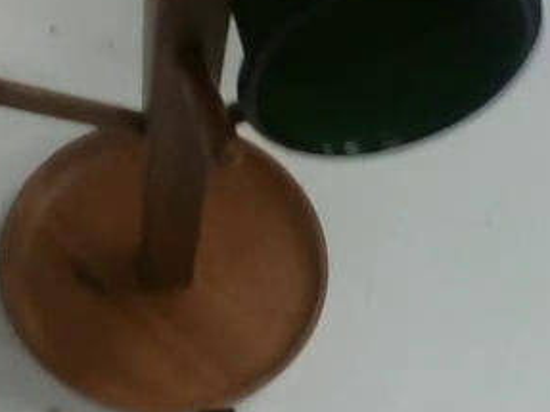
Give me the range from the camera to the point at (520, 345). Reply in plain English. -> Around 21.8in.
Range to the point at (416, 361)? Reply in plain English. -> Somewhere near 21.4in.
Is the point at (378, 69) more than 30in from where the picture was taken? (Y/N) -> N
